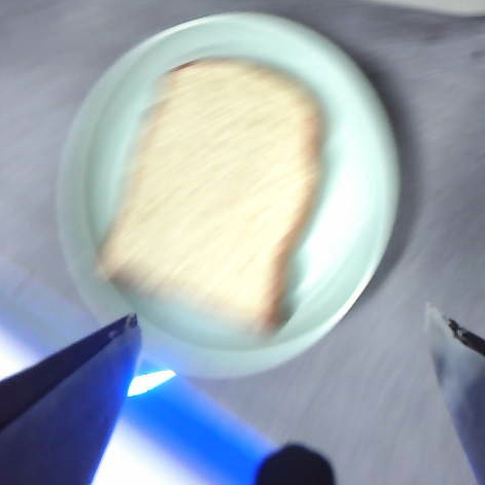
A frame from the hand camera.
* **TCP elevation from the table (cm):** 13
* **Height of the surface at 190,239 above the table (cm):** 2
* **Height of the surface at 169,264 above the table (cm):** 2
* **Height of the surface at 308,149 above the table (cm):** 2
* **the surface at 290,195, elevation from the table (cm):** 2
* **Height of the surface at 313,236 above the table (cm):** 0
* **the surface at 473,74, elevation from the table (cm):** 0
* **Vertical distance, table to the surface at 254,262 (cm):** 2
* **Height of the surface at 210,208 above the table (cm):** 2
